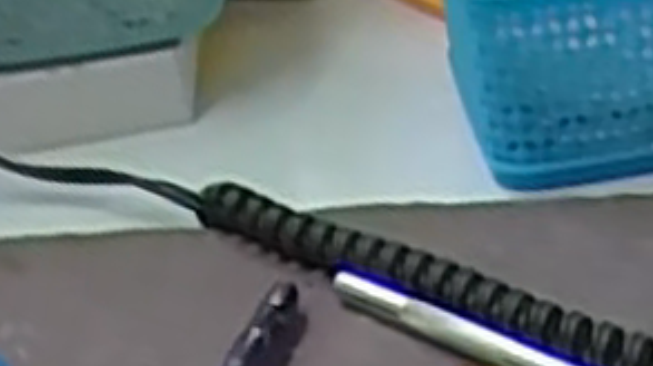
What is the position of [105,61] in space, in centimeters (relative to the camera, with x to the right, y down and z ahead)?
(-7.8, -4.3, 56.6)

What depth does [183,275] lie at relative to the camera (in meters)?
0.459

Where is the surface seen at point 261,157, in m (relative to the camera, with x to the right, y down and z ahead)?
(-0.026, -0.010, 0.648)

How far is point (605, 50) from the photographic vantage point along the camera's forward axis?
0.465 metres

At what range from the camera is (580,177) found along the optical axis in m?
0.476

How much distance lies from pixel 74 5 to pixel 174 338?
0.572 feet

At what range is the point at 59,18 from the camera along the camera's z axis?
1.837 ft

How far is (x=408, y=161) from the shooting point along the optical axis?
24.38 inches

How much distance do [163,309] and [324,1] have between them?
273 millimetres

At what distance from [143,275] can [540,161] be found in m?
0.124

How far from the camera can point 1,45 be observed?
567 millimetres

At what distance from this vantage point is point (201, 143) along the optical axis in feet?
2.153

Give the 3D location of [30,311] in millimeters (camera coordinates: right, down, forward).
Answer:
(-85, 37, 458)

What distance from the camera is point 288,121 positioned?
0.632 m

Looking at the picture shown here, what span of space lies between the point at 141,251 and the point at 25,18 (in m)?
0.117

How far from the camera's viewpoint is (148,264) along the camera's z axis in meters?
0.475
